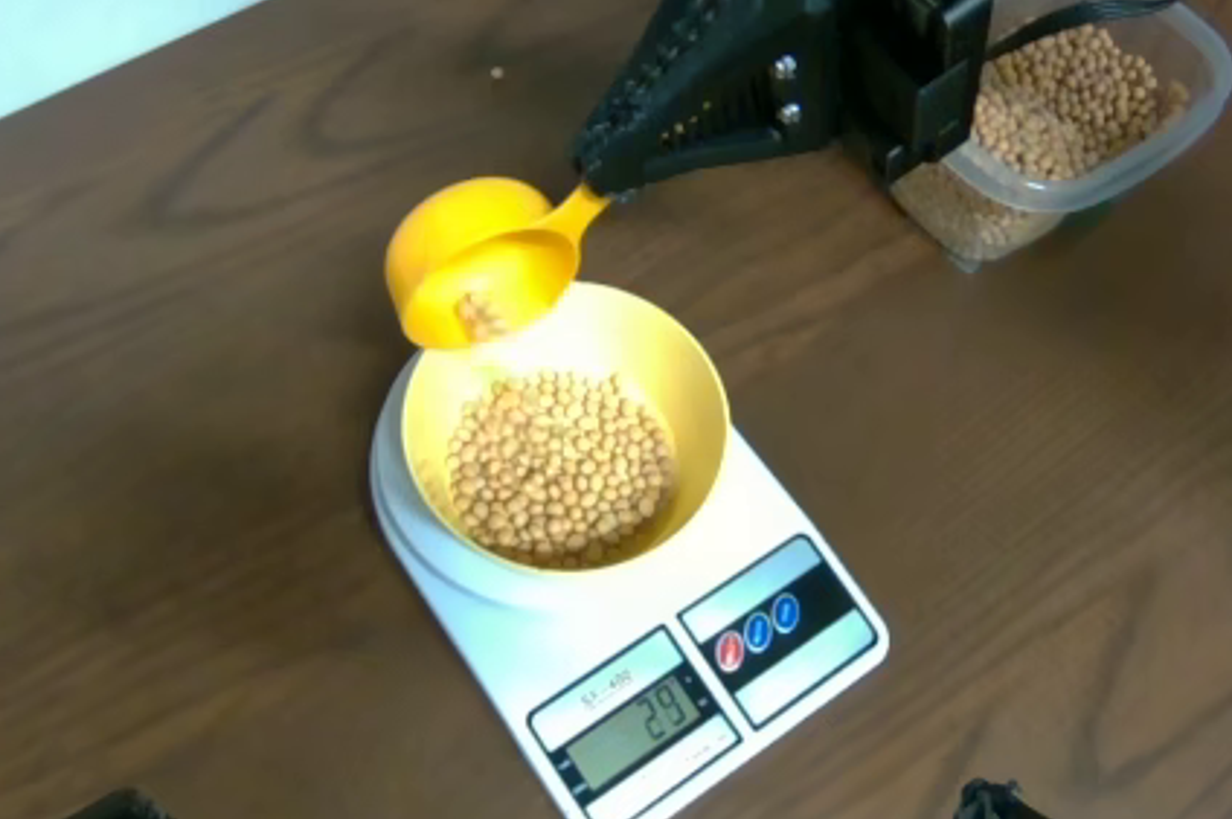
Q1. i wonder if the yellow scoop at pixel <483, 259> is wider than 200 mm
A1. No.

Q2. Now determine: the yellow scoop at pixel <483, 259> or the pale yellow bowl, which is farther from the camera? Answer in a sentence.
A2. It would be the pale yellow bowl.

